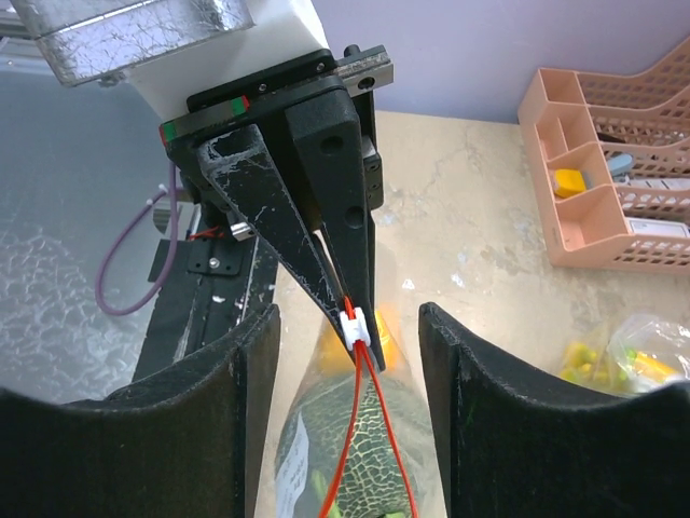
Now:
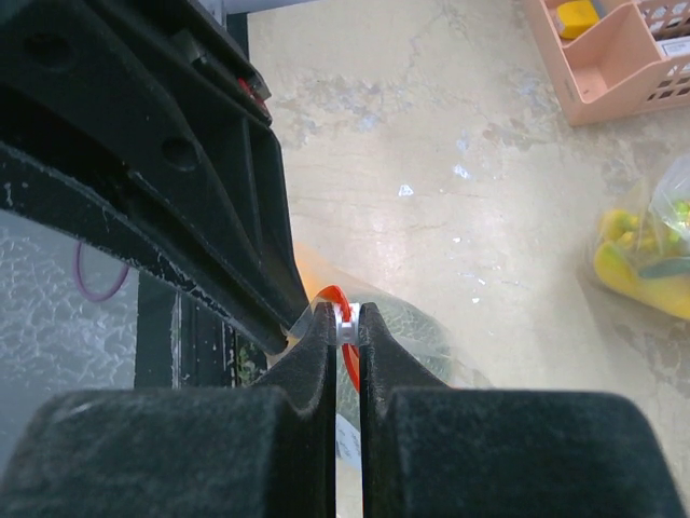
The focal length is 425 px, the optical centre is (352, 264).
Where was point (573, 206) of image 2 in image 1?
[544, 331]
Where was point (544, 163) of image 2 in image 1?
[526, 290]
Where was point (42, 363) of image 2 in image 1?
[39, 360]
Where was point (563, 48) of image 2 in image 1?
[555, 202]
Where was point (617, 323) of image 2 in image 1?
hidden
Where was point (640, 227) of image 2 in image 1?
[598, 362]
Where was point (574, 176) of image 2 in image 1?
[548, 306]
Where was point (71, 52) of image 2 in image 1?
moved
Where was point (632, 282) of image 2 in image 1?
hidden
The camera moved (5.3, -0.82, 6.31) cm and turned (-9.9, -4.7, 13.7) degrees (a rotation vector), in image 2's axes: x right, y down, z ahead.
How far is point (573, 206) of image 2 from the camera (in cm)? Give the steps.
In image 1: (544, 331)
Lens distortion: small
Without the rotation = (544, 331) rotated by (9.9, 4.7, -13.7) degrees = (589, 206)
Shift in x = 589 - 573 = 16 px
Pixels from centre = 589 - 352 = 237 px
Depth = (focal length * move right - pixels from centre * move ahead) / shift = (425 * 5.3 - 237 * 6.31) / 16 = (2252.5 - 1495.47) / 16 = 757.03 / 16 = 47.3 cm
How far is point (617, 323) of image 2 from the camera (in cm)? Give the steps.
In image 1: hidden, so can't triangulate
Depth by eye: about 43.1 cm
